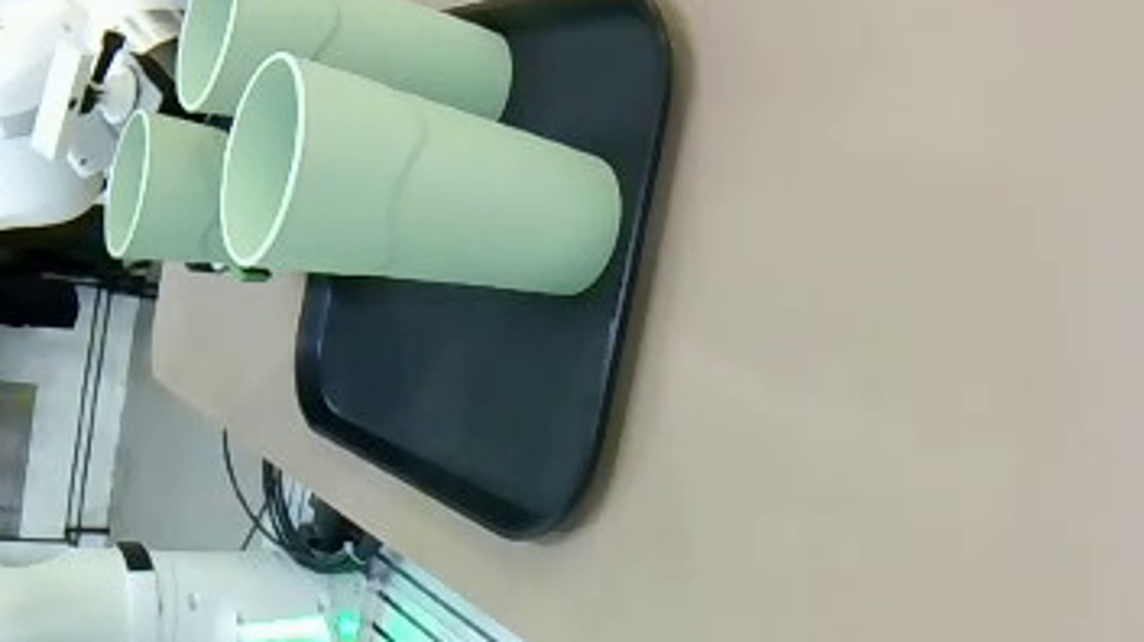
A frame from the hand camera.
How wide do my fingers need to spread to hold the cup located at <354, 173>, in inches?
3

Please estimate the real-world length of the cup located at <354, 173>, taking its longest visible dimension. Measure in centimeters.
17

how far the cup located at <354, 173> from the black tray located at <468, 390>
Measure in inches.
8

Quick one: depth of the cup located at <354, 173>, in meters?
0.43

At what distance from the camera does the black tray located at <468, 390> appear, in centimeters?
61

